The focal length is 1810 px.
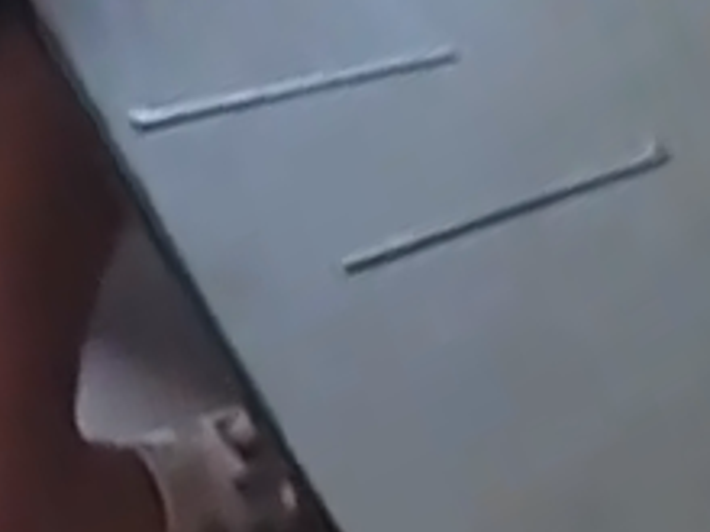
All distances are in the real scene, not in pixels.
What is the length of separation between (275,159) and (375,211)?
4.0 cm

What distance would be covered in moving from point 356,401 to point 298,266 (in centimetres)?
5.0

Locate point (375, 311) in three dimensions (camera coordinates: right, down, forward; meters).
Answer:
(0.006, 0.013, 0.533)

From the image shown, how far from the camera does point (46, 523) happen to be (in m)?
1.049

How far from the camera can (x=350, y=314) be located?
1.748ft

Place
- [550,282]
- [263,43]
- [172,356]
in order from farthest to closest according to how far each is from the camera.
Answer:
[172,356] > [263,43] > [550,282]

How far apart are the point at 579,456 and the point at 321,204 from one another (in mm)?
116

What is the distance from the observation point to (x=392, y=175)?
561 mm

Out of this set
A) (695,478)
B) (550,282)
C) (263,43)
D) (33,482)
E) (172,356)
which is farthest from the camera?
(172,356)

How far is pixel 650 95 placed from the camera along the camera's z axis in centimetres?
58.7

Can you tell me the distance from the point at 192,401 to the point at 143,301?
0.276 ft

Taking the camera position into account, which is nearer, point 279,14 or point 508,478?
point 508,478

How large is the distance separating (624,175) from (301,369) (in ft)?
0.411

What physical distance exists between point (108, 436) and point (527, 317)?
56.4 cm

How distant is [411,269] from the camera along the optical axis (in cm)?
54.2

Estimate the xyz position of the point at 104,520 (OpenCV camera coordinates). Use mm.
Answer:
(-144, 147, 1047)

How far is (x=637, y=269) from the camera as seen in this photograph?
0.546 metres

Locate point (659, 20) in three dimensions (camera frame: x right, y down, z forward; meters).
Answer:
(0.104, -0.084, 0.613)

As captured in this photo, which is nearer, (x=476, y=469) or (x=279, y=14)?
(x=476, y=469)

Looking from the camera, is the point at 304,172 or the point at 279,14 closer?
the point at 304,172

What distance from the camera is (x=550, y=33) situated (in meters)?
0.605

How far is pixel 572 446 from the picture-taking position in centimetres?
50.3

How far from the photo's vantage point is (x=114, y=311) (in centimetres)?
118.6
